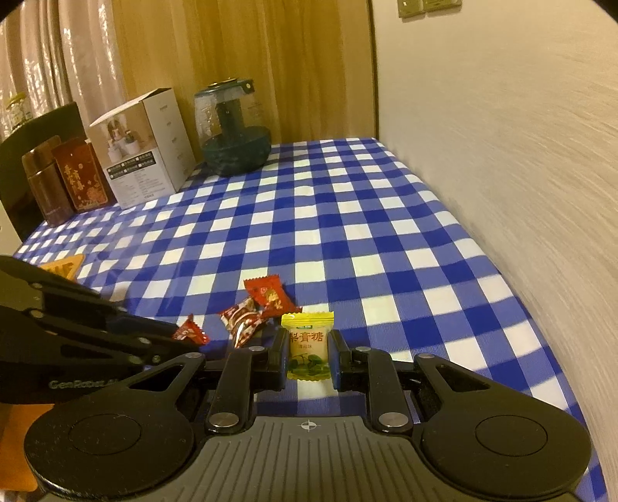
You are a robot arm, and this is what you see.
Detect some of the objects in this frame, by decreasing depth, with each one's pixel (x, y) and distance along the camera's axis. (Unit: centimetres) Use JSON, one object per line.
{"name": "glass jar", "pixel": [234, 139], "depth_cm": 42.9}
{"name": "white cardboard box", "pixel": [141, 146], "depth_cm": 39.1}
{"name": "blue checkered tablecloth", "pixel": [347, 229], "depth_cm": 31.4}
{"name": "red candy packet", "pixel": [268, 291], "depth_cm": 23.2}
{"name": "red candy packet", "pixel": [242, 319], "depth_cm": 21.5}

